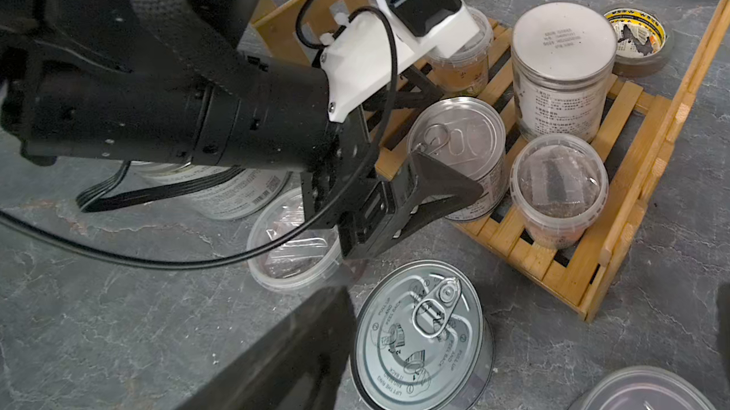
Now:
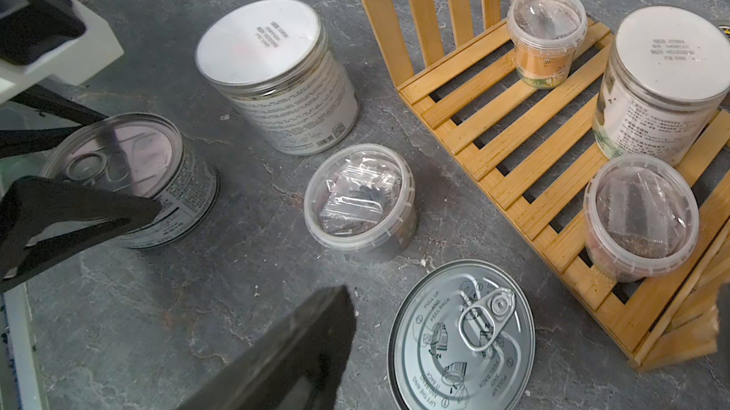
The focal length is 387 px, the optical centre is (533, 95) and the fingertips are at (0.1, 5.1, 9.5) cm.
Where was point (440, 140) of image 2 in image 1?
[375, 168]
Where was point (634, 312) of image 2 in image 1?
[575, 271]
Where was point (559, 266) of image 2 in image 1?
[504, 251]
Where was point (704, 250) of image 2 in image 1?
[622, 201]
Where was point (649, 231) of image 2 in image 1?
[567, 195]
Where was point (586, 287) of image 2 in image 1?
[531, 262]
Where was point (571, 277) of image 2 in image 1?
[516, 257]
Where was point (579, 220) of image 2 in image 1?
[516, 206]
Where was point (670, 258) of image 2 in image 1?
[586, 212]
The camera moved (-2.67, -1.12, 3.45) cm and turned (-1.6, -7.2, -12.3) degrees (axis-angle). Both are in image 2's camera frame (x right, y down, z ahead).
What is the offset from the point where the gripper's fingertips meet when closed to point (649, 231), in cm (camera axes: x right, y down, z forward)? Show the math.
Same point in image 1: (567, 195)
Lens distortion: small
Without the rotation = (567, 195) rotated by (1.6, 7.2, 12.3) degrees = (595, 195)
Shift in x = 595 − 649 = -54 px
Pixels from centre = 595 − 533 = 62 px
Depth = (focal length × move right − pixels from centre × move ahead) / shift = (387 × (-2.67) − 62 × 3.45) / (-54) = (-1033.29 − 213.9) / (-54) = -1247.19 / (-54) = 23.1 cm
Right of the camera ≈ 6.9 cm
Down from the camera ≈ 7.5 cm
From the fingertips = (right, down, depth) − fingertips = (6.9, 7.5, 23.1) − (0.1, 5.1, 9.5) = (6.8, 2.4, 13.6) cm
Would closing now pinch that exact spot? no
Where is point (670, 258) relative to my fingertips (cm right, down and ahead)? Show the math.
Same point in image 1: (586, 212)
Lens distortion: small
Without the rotation = (586, 212) rotated by (1.6, 7.2, 12.3) degrees = (610, 217)
Shift in x = 610 − 670 = -60 px
Pixels from centre = 610 − 533 = 77 px
Depth = (focal length × move right − pixels from centre × move ahead) / shift = (387 × (-2.67) − 77 × 3.45) / (-60) = (-1033.29 − 265.65) / (-60) = -1298.94 / (-60) = 21.6 cm
Right of the camera ≈ 7.7 cm
Down from the camera ≈ 8.5 cm
From the fingertips = (right, down, depth) − fingertips = (7.7, 8.5, 21.6) − (0.1, 5.1, 9.5) = (7.6, 3.4, 12.1) cm
Would closing now pinch that exact spot? no
